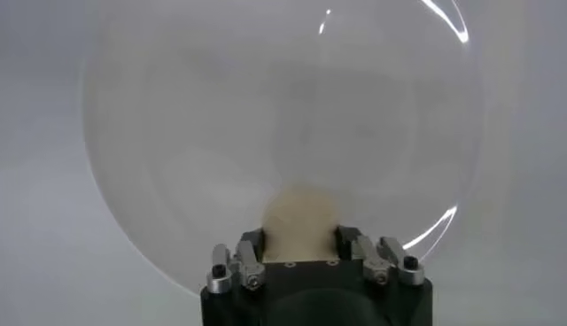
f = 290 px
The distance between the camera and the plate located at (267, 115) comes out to 23.9 centimetres.
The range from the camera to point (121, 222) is 22.8 centimetres.
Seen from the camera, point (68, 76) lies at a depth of 22.2 centimetres.
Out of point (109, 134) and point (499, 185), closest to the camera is point (109, 134).
